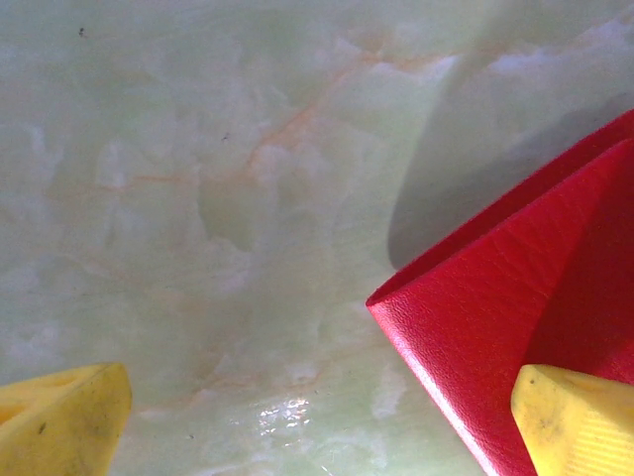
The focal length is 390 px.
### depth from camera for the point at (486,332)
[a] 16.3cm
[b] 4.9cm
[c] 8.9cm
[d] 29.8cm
[c] 8.9cm

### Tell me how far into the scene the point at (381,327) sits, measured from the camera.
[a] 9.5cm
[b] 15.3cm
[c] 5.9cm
[a] 9.5cm

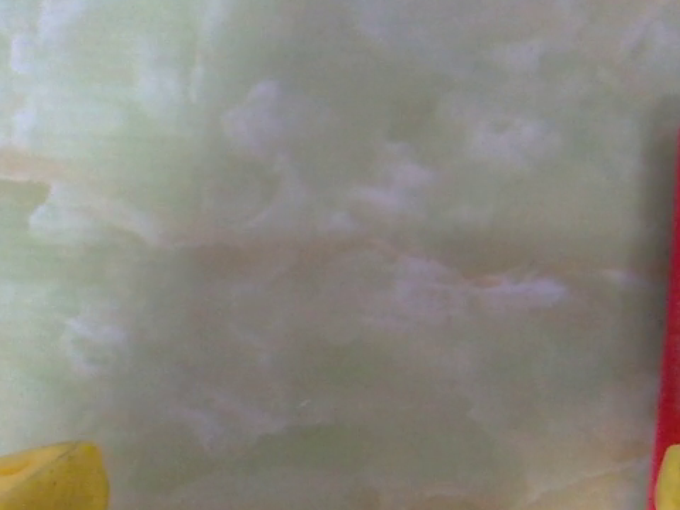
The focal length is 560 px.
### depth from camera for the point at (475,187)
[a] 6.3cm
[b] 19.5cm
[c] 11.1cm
[c] 11.1cm

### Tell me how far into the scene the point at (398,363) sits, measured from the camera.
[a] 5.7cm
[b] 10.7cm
[b] 10.7cm

